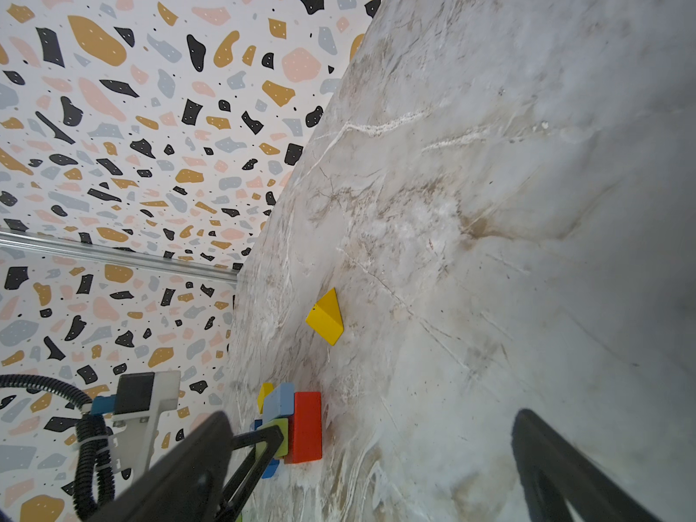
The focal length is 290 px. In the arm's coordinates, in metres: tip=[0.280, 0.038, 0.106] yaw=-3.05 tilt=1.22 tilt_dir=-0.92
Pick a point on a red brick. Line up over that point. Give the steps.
Red brick: pixel (308, 445)
Spot straight below the gripper: (527, 419)
Error right in the picture ≈ -0.226 m
Error up in the picture ≈ -0.023 m
Picture right, in the arm's axes = (cos(yaw), sin(yaw)) = (cos(-3.05), sin(-3.05)) = (-0.996, -0.091)
Picture up, in the arm's axes = (-sin(yaw), cos(yaw)) = (0.091, -0.996)
Move = error right × picture right + error up × picture up = -0.226 × (-0.996, -0.091) + (-0.023) × (0.091, -0.996) = (0.223, 0.043) m
Target = tip + move = (0.280, 0.038) + (0.223, 0.043) = (0.503, 0.081) m
Length of the move = √(0.223² + 0.043²) = 0.227 m
Lined up before the move (within 0.02 m)? 0.227 ≥ 0.02, so no
